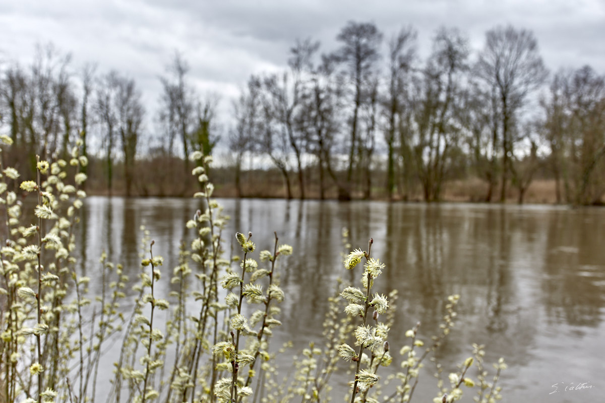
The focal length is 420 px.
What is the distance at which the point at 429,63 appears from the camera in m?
31.4

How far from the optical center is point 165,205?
25719 mm

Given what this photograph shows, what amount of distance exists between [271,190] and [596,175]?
24.8 metres

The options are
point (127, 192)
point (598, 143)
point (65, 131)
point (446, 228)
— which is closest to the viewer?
point (446, 228)

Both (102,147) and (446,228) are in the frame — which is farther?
(102,147)

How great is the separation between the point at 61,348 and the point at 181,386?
1.50 metres

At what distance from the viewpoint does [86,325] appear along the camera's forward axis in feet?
14.4

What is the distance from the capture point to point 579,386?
9.77ft

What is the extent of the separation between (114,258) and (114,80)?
36824mm

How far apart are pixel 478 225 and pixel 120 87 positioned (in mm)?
35701

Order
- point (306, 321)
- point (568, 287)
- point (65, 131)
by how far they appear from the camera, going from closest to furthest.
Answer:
point (306, 321)
point (568, 287)
point (65, 131)

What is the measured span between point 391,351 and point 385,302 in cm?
315

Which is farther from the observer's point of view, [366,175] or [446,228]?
[366,175]

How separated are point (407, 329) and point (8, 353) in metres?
3.59

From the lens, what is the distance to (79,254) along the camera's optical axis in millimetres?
8172

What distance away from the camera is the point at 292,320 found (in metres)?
4.89

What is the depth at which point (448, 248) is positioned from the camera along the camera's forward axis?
10.0m

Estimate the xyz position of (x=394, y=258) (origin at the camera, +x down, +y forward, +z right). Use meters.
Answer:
(1.17, 8.52, 1.88)

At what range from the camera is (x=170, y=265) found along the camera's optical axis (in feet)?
23.9

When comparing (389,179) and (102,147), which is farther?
(102,147)

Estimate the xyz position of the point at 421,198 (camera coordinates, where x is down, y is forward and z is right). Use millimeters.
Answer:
(-285, 36188, 10385)

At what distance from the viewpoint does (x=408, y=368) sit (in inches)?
94.3

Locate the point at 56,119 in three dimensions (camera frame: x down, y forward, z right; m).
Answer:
(-5.95, 29.97, -17.73)
